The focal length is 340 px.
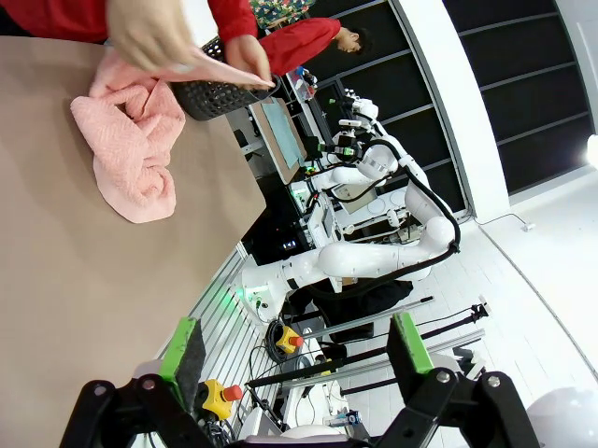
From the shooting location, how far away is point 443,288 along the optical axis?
3.619 metres

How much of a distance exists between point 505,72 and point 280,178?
12.854ft

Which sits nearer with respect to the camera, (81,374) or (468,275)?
(81,374)

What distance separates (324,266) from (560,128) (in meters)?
5.049

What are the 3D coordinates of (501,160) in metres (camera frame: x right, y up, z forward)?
(2.944, 1.005, 4.246)

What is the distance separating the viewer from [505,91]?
3851mm

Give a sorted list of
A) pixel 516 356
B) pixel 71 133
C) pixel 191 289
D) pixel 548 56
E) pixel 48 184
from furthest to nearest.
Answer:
1. pixel 548 56
2. pixel 516 356
3. pixel 191 289
4. pixel 71 133
5. pixel 48 184

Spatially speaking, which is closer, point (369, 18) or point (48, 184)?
point (48, 184)

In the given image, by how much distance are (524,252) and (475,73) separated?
8.084 ft

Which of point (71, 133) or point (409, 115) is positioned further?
point (409, 115)

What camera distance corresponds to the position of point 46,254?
36.0 centimetres

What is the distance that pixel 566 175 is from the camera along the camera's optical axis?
4.014m

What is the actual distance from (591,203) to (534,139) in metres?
1.308

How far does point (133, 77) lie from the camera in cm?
51.5

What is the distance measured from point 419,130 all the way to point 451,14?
1.779 meters

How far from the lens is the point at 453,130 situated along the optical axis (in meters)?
4.198

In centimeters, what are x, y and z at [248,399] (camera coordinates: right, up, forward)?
(-15.0, -50.5, 91.6)

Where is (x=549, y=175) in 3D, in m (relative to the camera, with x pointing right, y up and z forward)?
(3.874, 0.837, 4.167)

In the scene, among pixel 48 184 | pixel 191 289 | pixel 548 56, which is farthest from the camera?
pixel 548 56

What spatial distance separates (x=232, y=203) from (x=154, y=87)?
449mm

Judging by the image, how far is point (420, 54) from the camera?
3949mm

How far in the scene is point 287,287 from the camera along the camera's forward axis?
44.15 inches

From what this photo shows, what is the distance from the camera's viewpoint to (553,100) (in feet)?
12.222
